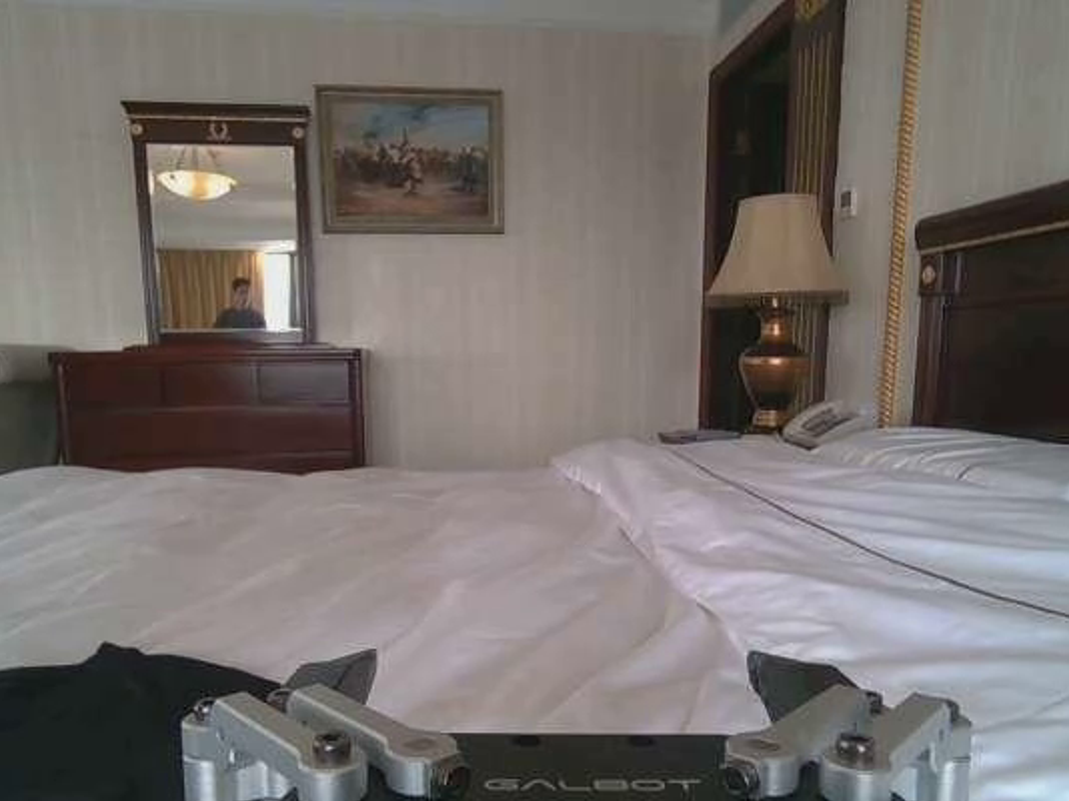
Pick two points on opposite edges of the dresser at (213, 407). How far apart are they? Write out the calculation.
Real size ≈ 114.3 cm
Endpoints: (58, 406), (360, 409)
Size in pixels = √((360 − 58)² + (409 − 406)²) = 302 px
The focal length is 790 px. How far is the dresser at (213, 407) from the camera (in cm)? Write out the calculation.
Depth = focal length × real size ÷ size in pixels = 790 × 114.3 ÷ 302 = 299.0 cm
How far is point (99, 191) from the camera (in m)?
3.295
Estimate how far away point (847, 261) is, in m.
2.443
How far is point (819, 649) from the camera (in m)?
0.611
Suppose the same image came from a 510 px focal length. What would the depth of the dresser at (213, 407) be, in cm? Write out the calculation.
Depth = focal length × real size ÷ size in pixels = 510 × 114.3 ÷ 302 = 193.0 cm
